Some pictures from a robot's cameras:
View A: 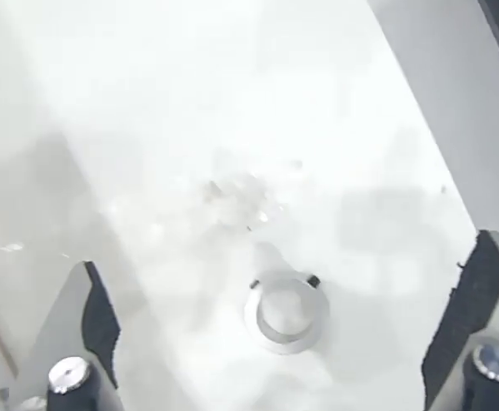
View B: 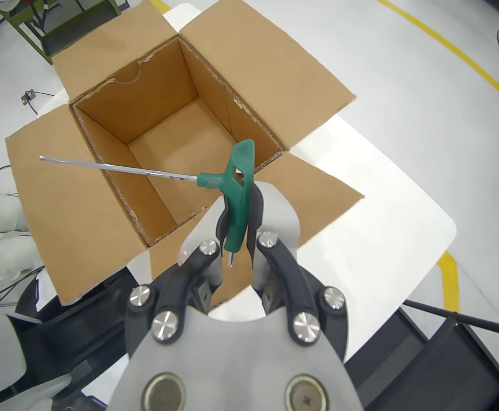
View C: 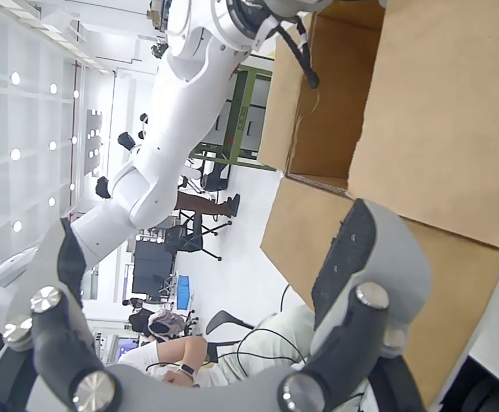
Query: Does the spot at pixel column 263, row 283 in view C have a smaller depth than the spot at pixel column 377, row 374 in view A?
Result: no
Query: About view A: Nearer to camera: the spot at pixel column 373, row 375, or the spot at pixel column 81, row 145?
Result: the spot at pixel column 373, row 375
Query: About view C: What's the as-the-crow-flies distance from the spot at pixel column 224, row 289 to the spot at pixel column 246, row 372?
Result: roughly 220.0 centimetres
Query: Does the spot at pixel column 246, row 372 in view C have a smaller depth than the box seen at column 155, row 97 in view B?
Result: no
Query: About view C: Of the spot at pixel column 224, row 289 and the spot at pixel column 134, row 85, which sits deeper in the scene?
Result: the spot at pixel column 134, row 85
